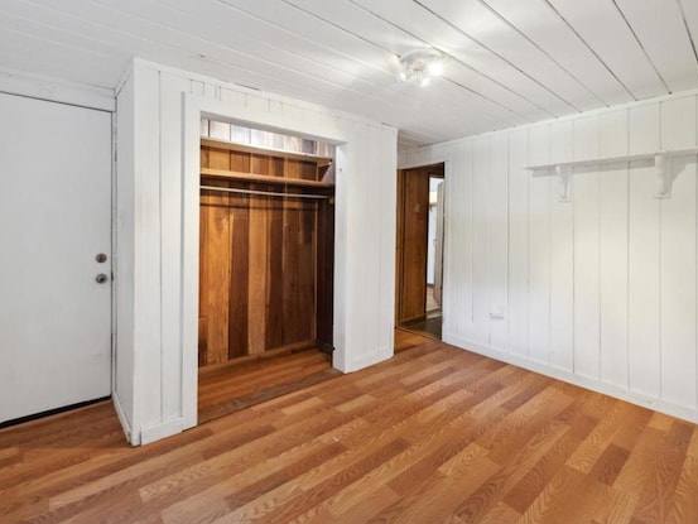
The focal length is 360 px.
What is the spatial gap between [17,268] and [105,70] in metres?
1.31

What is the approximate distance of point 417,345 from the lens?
12.6 feet

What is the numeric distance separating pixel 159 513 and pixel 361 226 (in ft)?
7.56

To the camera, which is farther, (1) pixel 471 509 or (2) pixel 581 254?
(2) pixel 581 254

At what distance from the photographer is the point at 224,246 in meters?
3.01

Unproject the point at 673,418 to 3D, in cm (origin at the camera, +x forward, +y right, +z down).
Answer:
(245, 214, 103)

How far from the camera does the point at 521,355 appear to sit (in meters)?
3.28

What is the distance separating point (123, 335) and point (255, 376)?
3.53 ft

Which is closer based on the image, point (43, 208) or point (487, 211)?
point (43, 208)

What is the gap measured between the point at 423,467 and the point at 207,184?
2472 millimetres

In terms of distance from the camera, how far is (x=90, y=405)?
8.02 ft

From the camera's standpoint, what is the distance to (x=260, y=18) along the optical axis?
5.21ft

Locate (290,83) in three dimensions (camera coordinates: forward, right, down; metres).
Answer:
(2.33, -0.38, -1.15)

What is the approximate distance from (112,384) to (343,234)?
2022 mm

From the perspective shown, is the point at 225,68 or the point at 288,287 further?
the point at 288,287

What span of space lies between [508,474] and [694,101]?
2562 millimetres

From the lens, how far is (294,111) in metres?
2.62

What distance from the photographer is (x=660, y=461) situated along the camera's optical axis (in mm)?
1974

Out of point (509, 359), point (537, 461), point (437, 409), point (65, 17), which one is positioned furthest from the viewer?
point (509, 359)

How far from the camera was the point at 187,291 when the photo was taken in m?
2.17

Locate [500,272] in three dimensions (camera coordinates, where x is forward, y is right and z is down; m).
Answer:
(3.41, 1.41, 0.09)

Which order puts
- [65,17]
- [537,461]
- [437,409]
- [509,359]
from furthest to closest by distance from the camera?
[509,359] → [437,409] → [537,461] → [65,17]

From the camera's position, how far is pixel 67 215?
2306 millimetres
